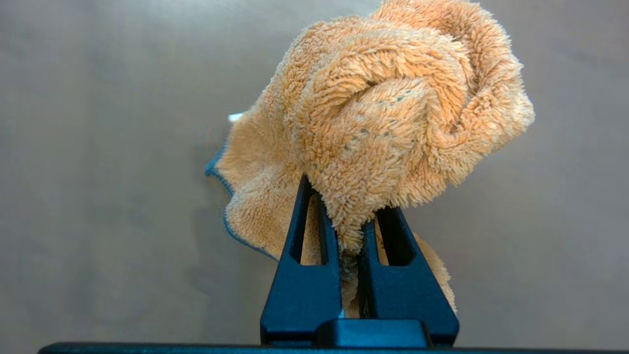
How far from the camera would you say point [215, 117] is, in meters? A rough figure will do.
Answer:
~0.20 m
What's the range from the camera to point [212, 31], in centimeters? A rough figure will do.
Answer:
~19 cm
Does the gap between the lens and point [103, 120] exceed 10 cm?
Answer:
Yep
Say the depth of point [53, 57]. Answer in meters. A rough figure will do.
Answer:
~0.20 m
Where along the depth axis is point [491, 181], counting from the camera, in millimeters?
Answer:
~197 mm
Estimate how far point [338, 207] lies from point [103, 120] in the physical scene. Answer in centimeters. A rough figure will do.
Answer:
~19 cm
